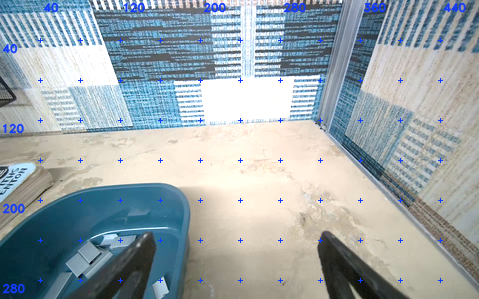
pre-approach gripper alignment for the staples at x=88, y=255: Left: 0.17 m / down: 0.10 m
